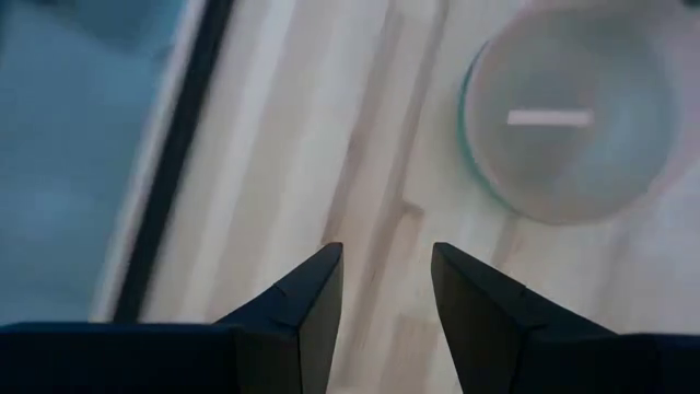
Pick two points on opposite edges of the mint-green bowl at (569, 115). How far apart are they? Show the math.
Physical size ≈ 20.0 cm
Edges: (459, 124), (674, 108)
Apparent size = sqrt((674 - 459)^2 + (124 - 108)^2) = 216 px
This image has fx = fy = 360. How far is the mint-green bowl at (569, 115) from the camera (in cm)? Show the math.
Distance = focal length * physical size / apparent size = 360 * 20.0 / 216 = 33.3 cm
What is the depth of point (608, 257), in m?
0.329
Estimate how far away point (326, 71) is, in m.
0.338
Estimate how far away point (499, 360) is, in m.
0.066
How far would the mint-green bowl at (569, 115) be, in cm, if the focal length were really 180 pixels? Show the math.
Distance = focal length * physical size / apparent size = 180 * 20.0 / 216 = 16.7 cm
